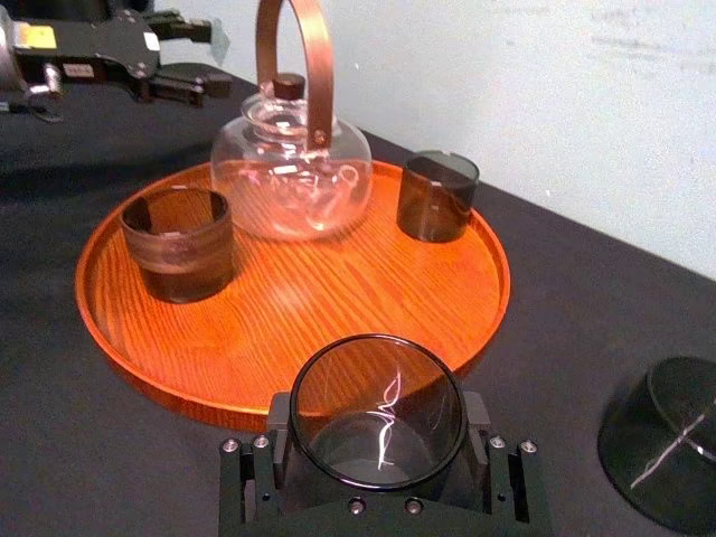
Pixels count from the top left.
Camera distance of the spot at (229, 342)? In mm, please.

284

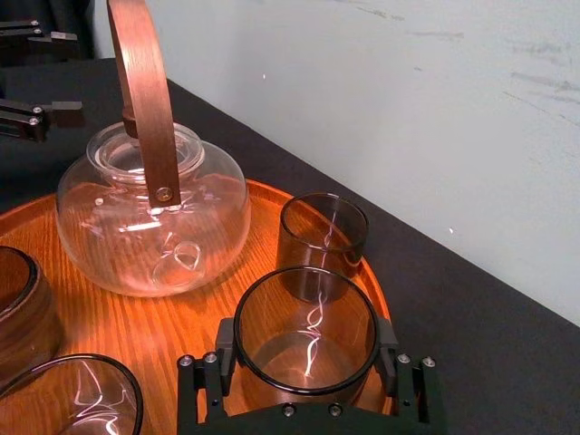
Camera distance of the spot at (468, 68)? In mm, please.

284

